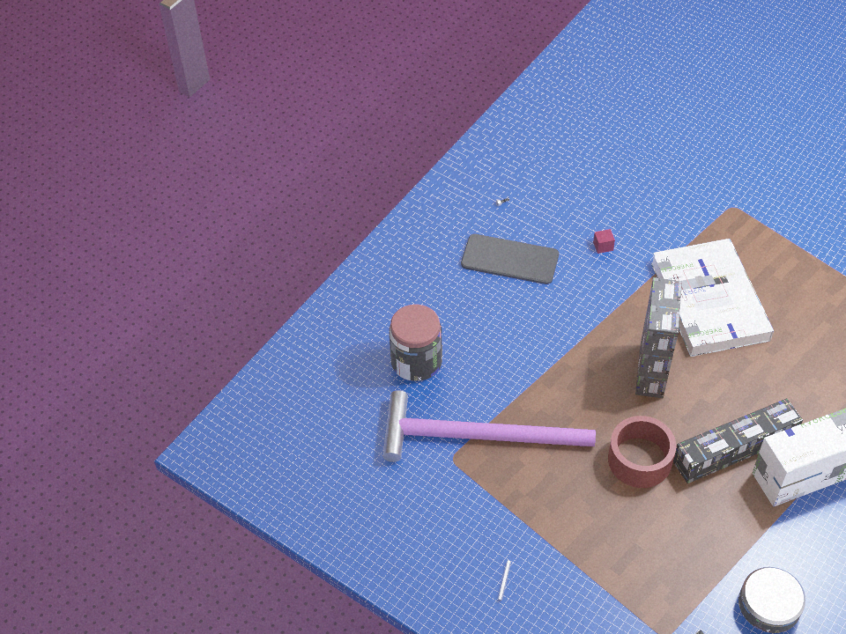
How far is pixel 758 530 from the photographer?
73.31 inches

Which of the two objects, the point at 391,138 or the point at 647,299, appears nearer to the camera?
the point at 647,299

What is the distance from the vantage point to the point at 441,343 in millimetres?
1993

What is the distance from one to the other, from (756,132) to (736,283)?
378 mm

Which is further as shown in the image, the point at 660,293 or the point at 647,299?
the point at 647,299

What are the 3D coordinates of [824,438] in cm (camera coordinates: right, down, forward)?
(56.3, 17.0, 183.7)

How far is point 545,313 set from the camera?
2.102 metres

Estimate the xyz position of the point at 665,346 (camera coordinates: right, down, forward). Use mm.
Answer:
(351, 43, 1893)

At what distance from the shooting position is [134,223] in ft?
11.360

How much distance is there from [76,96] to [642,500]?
245.1 centimetres

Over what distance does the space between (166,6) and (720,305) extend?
6.569 feet

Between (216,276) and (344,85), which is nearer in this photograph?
(216,276)

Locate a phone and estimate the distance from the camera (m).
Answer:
(510, 259), 2.161 m

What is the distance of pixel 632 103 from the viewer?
7.828 ft

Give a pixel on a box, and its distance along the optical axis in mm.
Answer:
[732,440], 1893 mm

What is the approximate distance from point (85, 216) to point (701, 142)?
5.941 ft

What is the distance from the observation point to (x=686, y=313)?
206.2 cm

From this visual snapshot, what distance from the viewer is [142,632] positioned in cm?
277.0

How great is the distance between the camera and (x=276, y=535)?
1.873 m
